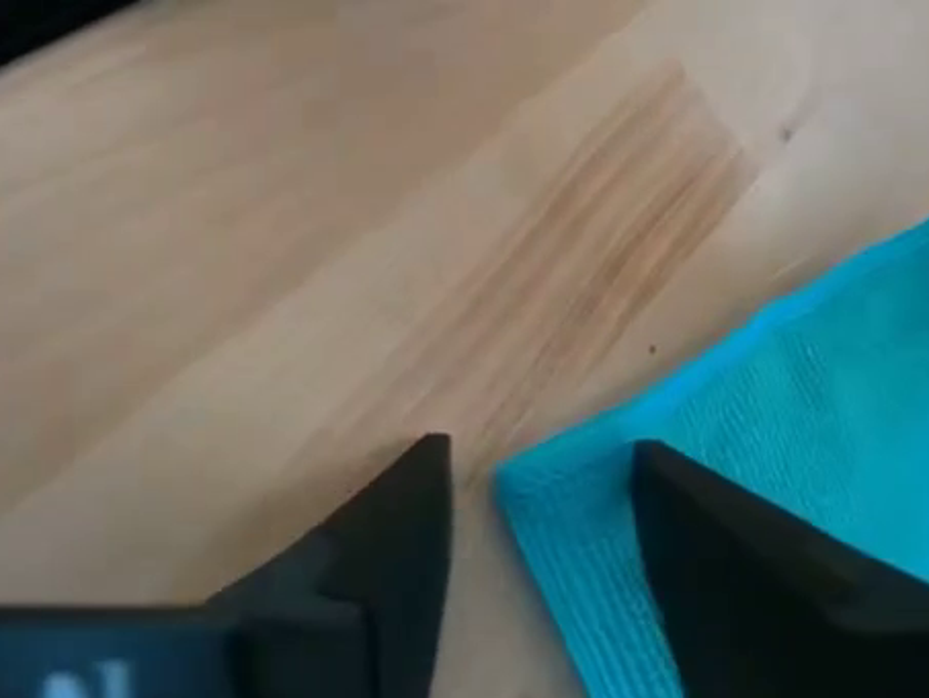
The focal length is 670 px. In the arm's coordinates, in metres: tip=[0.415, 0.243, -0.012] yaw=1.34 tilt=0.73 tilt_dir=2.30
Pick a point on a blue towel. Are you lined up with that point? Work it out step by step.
Blue towel: pixel (870, 407)
Going straight down, the gripper lands at: (534, 483)
Gap right in the picture: about 0.074 m
Gap up in the picture: about 0.016 m
Picture right, in the arm's axes = (cos(yaw), sin(yaw)) = (cos(1.34), sin(1.34)) = (0.229, 0.973)
Picture up, in the arm's axes = (-sin(yaw), cos(yaw)) = (-0.973, 0.229)
Move = gap right * picture right + gap up * picture up = 0.074 * (0.229, 0.973) + 0.016 * (-0.973, 0.229) = (0.001, 0.076) m
Target = tip + move = (0.415, 0.243) + (0.001, 0.076) = (0.416, 0.319) m
Length of the move = sqrt(0.001^2 + 0.076^2) = 0.076 m
Lined up (within 0.02 m)? 0.076 >= 0.02, so no
